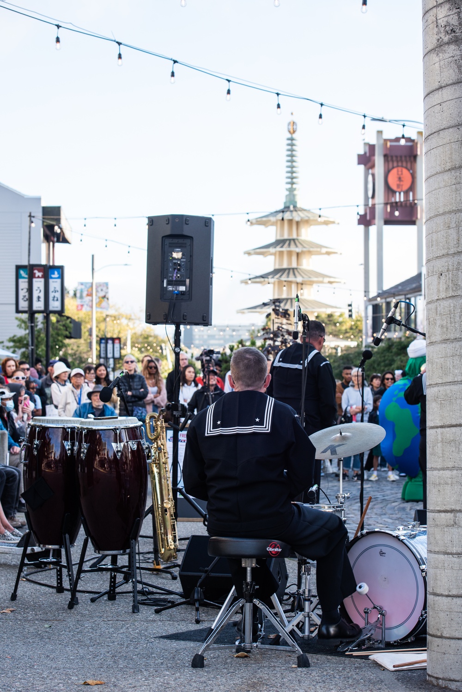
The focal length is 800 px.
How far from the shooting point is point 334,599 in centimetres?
471

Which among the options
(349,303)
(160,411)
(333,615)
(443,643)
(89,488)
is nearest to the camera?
(443,643)

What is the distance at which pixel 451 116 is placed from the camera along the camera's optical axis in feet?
13.6

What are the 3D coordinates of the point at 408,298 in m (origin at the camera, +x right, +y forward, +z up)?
(9.74, 44.19, 2.63)

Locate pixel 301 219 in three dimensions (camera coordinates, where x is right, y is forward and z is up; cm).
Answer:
(521, 5900, 928)

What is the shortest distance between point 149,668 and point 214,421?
1.40 metres

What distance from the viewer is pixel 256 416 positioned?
4570 millimetres

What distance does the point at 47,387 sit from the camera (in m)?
15.9

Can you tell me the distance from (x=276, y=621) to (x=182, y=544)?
12.8 feet

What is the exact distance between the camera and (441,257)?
4.21 metres

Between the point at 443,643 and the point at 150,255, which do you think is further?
the point at 150,255

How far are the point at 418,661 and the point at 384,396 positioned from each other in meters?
7.32

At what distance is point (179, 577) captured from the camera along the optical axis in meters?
5.97

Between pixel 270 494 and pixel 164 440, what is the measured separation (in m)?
3.00

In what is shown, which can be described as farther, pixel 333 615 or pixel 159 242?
pixel 159 242

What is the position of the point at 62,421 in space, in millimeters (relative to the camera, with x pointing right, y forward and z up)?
(-1310, 6234, -586)

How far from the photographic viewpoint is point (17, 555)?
7270 mm

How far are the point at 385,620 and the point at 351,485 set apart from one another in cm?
862

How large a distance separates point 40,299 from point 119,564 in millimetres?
19703

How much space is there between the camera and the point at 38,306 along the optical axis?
26406mm

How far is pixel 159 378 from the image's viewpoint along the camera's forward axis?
512 inches

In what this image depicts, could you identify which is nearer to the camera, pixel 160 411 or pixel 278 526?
pixel 278 526

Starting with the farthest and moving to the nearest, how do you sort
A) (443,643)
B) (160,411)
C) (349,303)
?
(349,303), (160,411), (443,643)
